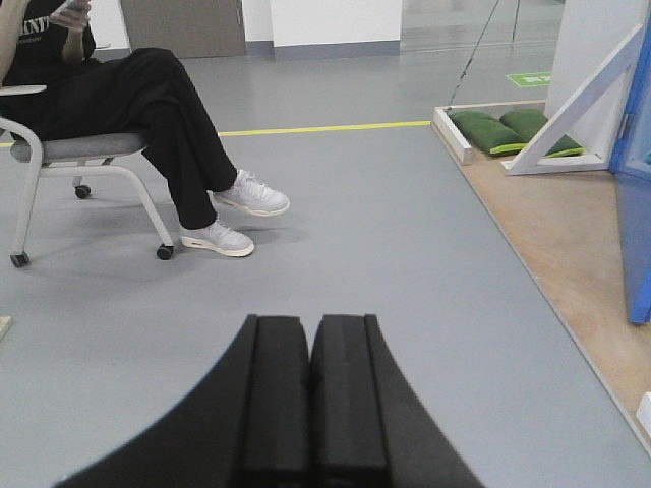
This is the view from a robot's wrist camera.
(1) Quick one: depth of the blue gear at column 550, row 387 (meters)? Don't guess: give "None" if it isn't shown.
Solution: None
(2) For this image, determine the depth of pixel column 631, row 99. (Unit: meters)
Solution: 1.88
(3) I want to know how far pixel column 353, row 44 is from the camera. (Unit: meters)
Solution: 3.87
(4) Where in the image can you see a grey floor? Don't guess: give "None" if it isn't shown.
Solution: column 407, row 264
